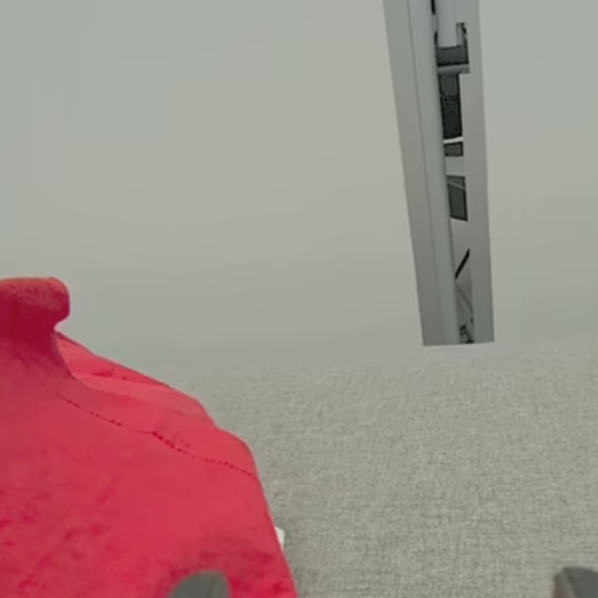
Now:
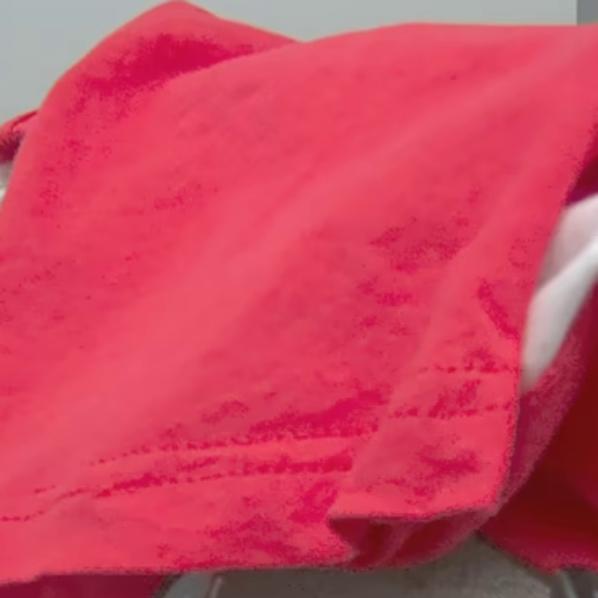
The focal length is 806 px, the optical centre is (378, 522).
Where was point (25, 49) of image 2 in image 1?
out of view
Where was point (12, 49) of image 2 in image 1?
out of view
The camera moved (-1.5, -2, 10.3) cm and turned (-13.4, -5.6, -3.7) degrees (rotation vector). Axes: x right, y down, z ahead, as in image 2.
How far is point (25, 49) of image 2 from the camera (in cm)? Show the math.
Same point in image 1: out of view, so can't triangulate
Estimated depth ≈ 65.1 cm
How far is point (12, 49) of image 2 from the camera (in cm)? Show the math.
Same point in image 1: out of view, so can't triangulate
Estimated depth ≈ 65.4 cm
